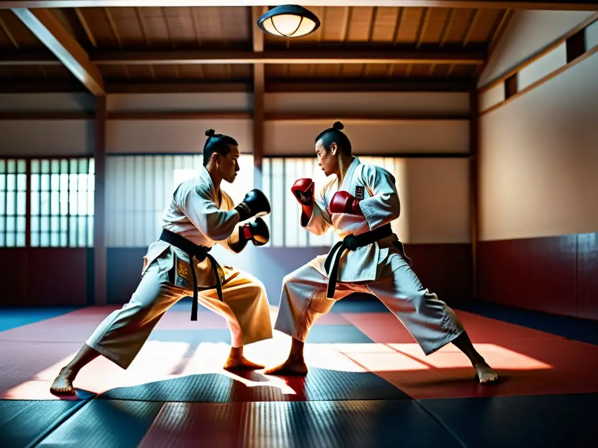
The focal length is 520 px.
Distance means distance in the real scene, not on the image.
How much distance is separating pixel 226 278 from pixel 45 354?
1470 mm

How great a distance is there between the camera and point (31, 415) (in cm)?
204

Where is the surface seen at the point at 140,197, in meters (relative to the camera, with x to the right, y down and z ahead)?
(-2.18, -0.37, 7.18)

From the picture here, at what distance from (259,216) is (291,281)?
43 centimetres

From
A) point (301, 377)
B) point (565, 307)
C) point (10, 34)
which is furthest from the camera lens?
point (10, 34)

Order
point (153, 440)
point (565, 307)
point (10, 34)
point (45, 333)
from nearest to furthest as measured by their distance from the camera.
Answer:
point (153, 440)
point (45, 333)
point (565, 307)
point (10, 34)

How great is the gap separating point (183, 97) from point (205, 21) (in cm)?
123

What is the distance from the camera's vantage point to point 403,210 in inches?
289

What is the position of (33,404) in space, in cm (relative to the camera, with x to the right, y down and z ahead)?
(-111, 76, 219)

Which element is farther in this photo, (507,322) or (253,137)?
(253,137)

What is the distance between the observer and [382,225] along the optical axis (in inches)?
103

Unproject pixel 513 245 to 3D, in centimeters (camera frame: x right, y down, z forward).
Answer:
(258, 26, 626)

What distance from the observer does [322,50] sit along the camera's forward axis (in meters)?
6.79

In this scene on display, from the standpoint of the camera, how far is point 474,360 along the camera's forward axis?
2578 mm

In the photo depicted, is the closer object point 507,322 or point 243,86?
point 507,322

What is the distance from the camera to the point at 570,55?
519 cm

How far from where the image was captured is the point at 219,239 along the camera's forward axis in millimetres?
2552

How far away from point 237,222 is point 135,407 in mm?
929

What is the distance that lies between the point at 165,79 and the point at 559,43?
16.2 feet

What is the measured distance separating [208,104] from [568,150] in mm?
4594

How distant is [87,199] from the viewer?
7.16 m

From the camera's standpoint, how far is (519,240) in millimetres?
6116

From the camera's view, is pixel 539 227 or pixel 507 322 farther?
pixel 539 227
